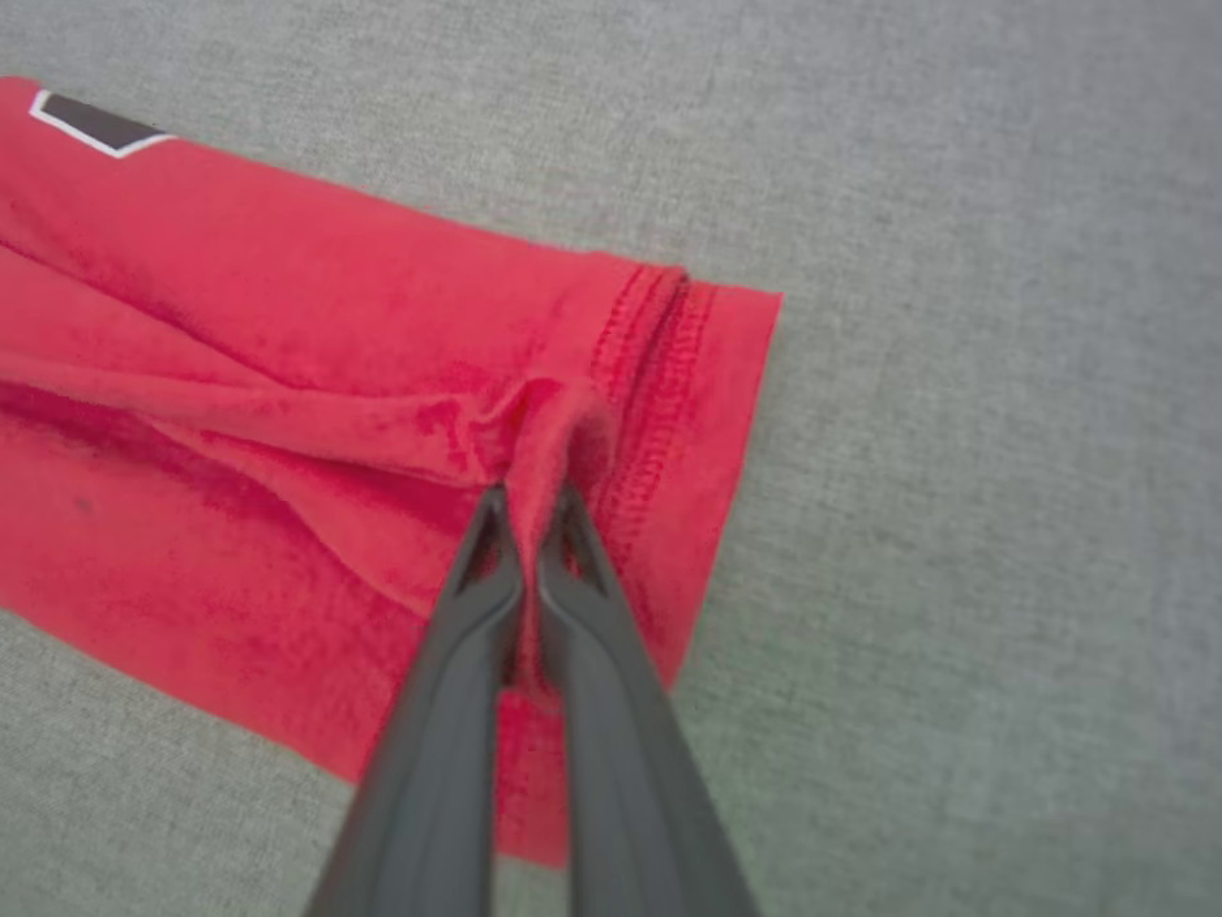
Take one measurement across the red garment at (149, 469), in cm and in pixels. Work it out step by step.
Real span ≈ 12.1 cm
Edge pixels: (95, 657), (240, 158)
Span in the image = √((240 - 95)² + (657 - 158)²) = 520 px
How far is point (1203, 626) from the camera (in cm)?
11.4
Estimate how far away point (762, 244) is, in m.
0.14
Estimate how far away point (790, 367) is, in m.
0.13
